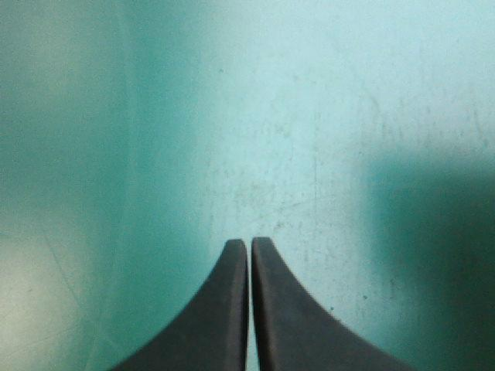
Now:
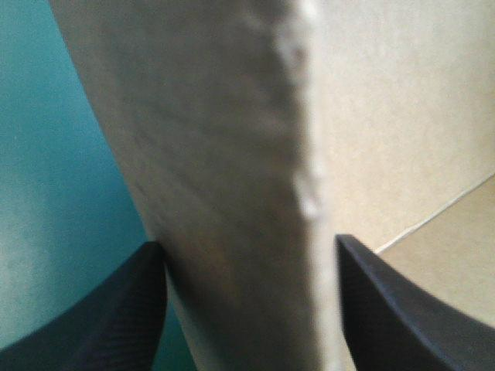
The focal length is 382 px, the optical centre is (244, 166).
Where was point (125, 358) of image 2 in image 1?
on the gripper
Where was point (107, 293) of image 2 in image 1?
on the gripper
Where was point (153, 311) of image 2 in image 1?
on the gripper
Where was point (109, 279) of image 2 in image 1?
on the gripper
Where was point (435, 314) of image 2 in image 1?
on the gripper
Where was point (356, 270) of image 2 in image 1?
on the gripper
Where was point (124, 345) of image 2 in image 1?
on the gripper
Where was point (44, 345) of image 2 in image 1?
on the gripper
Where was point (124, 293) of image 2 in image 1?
on the gripper
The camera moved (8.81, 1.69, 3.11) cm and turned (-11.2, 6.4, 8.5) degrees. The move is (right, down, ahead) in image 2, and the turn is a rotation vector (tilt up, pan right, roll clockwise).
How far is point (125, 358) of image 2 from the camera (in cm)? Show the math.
Match in image 1: it moves with the camera, so can't triangulate
Depth ≈ 8.4 cm
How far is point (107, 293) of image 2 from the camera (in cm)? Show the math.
Match in image 1: it moves with the camera, so can't triangulate
Depth ≈ 8.7 cm
